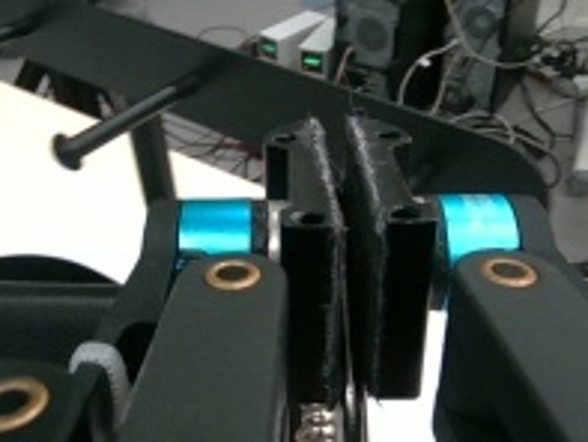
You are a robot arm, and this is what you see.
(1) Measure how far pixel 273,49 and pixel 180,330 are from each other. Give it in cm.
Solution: 174.0 centimeters
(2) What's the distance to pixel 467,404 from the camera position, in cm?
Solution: 7.5 centimeters
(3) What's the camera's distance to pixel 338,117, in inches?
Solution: 5.5 inches
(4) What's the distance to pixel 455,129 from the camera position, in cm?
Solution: 13.0 centimeters
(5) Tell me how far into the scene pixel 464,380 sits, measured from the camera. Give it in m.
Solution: 0.075 meters
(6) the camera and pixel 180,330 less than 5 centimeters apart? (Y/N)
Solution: N
